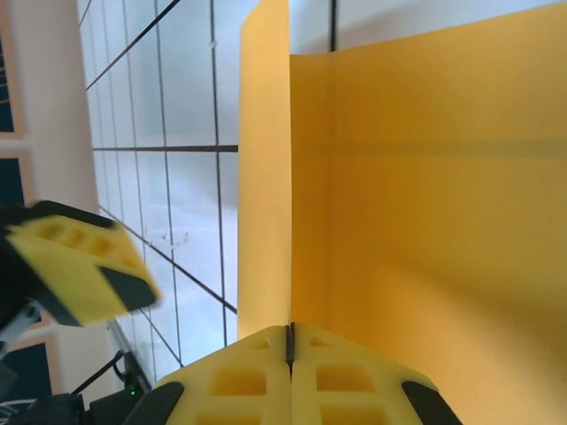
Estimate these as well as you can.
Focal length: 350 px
Which is closer to where the photo was taken from, the paper at [425, 177] or pixel [207, 320]?
=> the paper at [425, 177]
the depth at pixel [191, 338] in centimetres? No need to be exact.
=> 30 centimeters
Range to pixel [485, 165] in centimetres? No need to be exact.
=> 9 centimeters
Quick one: depth of pixel [488, 212] in centimetres? No need to be exact.
=> 9 centimeters
Between pixel [488, 212] and the paper at [425, 177], what's the distance in centimetres? No need to be exact.
=> 2 centimeters
